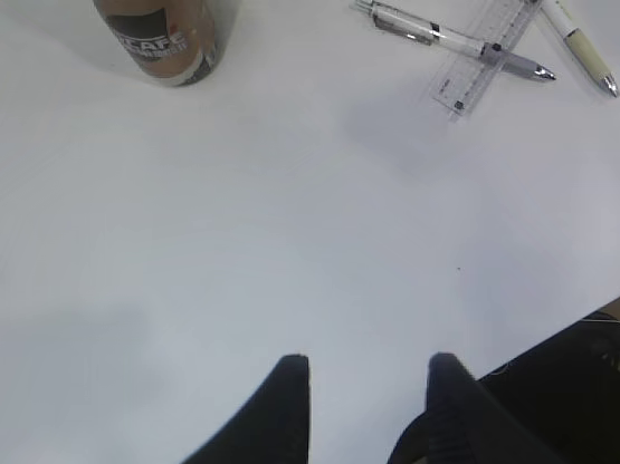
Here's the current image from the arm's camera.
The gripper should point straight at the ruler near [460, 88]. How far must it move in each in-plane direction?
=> 68 mm right, then 39 mm up.
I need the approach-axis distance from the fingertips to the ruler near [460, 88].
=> About 301 mm.
